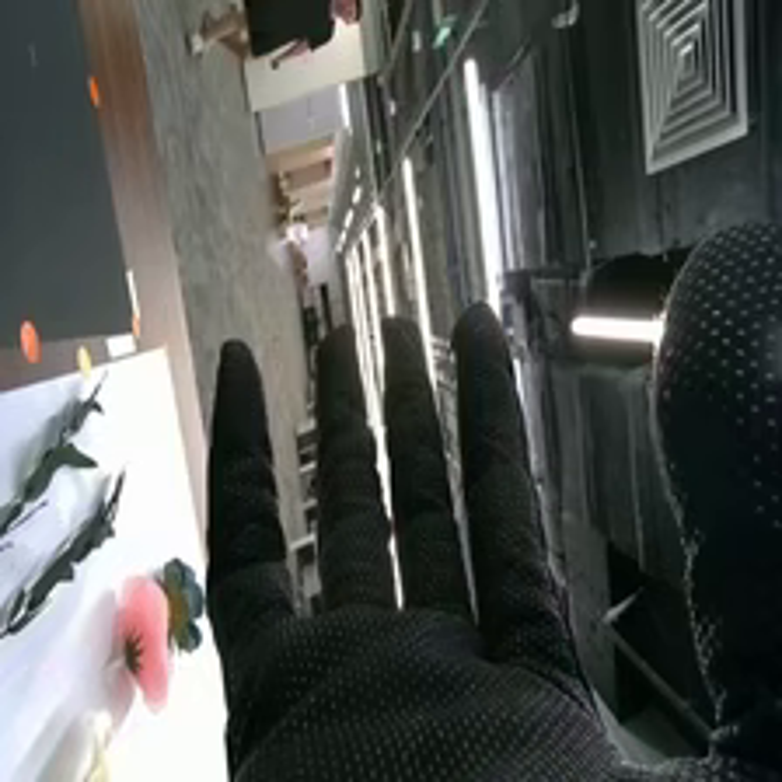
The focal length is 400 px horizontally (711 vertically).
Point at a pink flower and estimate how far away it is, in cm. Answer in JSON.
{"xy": [144, 644], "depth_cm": 25.4}
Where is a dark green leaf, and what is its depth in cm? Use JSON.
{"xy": [179, 605], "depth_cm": 30.1}
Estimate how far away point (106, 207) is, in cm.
31.1
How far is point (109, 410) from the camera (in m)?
0.28
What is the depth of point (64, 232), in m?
0.26
